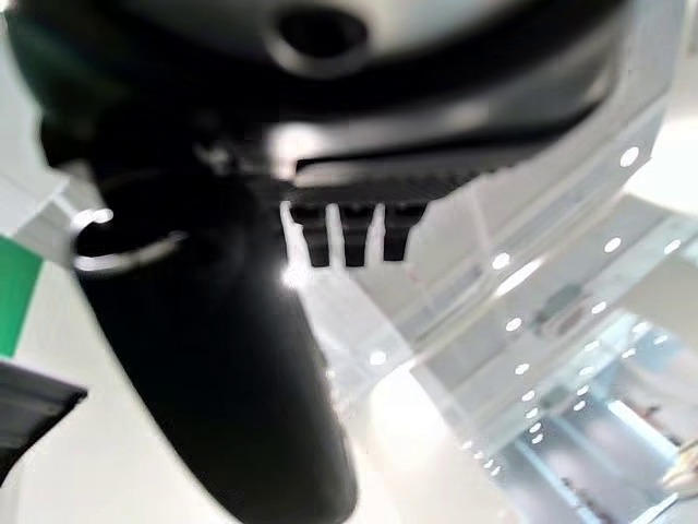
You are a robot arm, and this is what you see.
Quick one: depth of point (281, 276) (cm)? Approximately 6.6 cm.
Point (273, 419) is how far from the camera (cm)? Point (273, 419) sits about 6.8 cm away.
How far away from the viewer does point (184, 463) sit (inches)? The depth is 2.8 in.
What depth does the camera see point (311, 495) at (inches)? I'd estimate 3.5 in.
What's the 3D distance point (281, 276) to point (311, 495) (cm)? approx 6.4 cm
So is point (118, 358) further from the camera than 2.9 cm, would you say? yes
